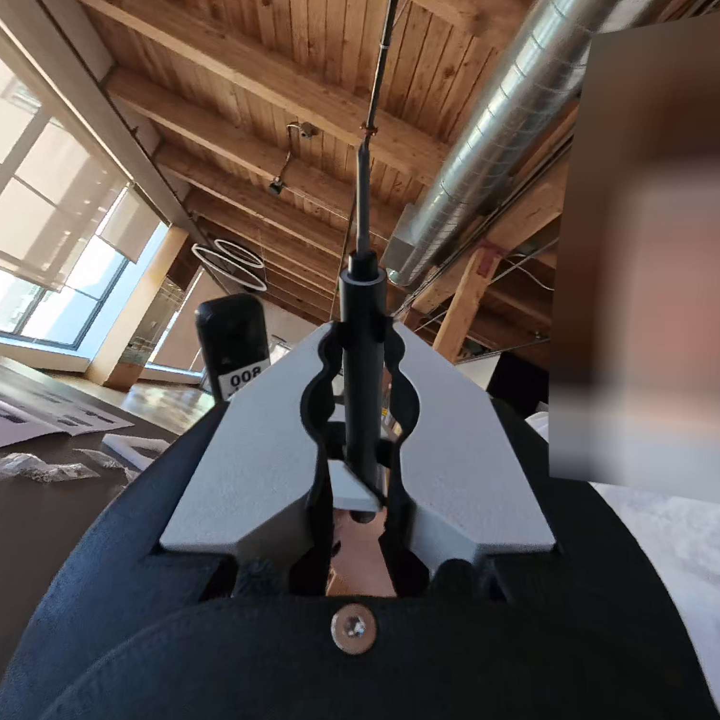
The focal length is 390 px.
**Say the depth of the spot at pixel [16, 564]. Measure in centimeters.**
30.3 cm

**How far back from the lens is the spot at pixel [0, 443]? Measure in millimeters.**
470 mm

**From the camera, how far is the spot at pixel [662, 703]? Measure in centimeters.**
4.6 cm

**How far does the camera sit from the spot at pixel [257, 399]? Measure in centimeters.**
9.6 cm

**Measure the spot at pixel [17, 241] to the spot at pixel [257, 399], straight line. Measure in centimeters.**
566.7 cm

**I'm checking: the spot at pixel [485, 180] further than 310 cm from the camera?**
No

